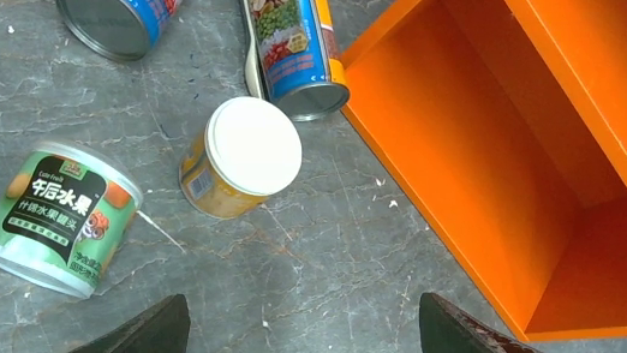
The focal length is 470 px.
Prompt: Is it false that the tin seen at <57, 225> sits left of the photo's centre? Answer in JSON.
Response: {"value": "no"}

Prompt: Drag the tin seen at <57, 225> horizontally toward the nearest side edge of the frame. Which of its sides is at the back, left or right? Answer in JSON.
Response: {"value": "right"}

